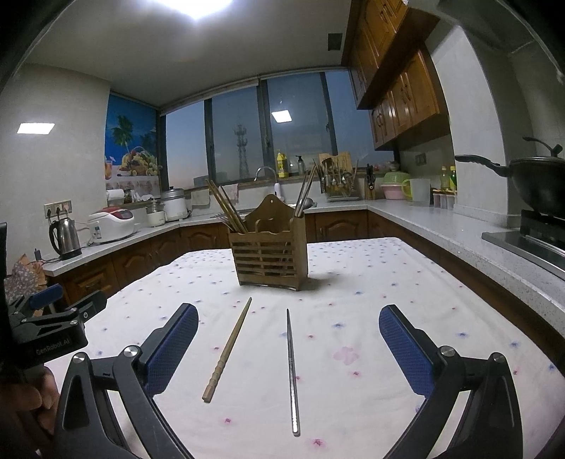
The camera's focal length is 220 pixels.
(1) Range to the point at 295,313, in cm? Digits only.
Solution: 33
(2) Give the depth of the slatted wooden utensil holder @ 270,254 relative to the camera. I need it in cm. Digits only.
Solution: 42
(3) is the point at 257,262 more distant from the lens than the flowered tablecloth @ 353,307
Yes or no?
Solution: Yes
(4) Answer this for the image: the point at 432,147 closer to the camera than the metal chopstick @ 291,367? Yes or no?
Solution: No
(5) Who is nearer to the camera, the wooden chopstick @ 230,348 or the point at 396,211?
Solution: wooden chopstick @ 230,348
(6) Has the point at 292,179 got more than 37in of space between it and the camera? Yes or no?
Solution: Yes
